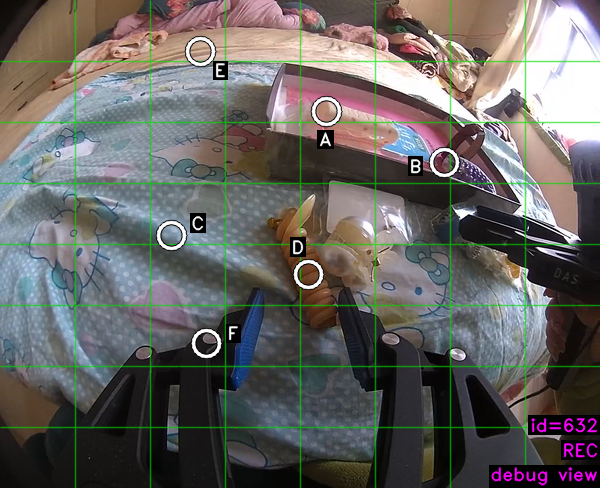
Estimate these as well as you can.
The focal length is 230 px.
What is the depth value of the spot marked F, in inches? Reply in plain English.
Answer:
In this image, the depth of the spot marked F is roughly 2.8 in.
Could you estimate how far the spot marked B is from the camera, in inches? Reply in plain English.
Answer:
The spot marked B lies at roughly 8.5 in from the camera.
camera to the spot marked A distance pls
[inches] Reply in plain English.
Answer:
The z-distance from the camera to the spot marked A is 6.7 in.
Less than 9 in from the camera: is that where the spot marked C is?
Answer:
Yes
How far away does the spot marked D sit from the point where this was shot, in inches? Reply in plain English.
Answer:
The picture puts the spot marked D at a depth of 4.8 in.
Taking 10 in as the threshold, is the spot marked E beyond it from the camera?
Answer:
Yes
